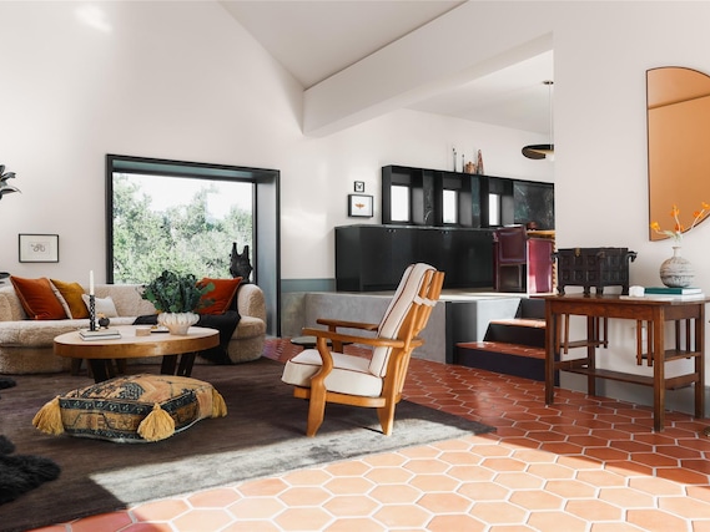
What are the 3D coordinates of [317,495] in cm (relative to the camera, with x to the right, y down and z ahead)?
(-17, 103, 262)

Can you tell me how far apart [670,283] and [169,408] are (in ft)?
10.6

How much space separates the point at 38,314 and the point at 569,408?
5.06m

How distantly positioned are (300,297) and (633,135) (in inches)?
211

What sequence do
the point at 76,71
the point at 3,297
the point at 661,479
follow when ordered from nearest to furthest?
the point at 661,479, the point at 3,297, the point at 76,71

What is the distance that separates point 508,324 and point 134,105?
5.27 metres

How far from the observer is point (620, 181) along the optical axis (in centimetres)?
440

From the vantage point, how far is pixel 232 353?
6.19 meters

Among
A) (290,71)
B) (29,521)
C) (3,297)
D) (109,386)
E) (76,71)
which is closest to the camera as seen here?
(29,521)

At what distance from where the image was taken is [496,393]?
4.74 metres

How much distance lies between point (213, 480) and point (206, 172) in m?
5.96

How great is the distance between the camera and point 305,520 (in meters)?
2.36

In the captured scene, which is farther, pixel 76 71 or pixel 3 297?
pixel 76 71

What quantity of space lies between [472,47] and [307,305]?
14.7ft

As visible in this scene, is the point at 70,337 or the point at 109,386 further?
the point at 70,337

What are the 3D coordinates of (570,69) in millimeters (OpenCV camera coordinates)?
(1737, -1587, 4705)

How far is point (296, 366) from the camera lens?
3547mm

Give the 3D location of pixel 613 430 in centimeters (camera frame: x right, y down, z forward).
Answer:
(160, 102, 363)

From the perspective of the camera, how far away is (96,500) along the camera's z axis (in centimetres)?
250

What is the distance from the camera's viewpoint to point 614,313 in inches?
153

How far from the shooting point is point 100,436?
3334 millimetres

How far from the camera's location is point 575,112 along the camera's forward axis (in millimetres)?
4701
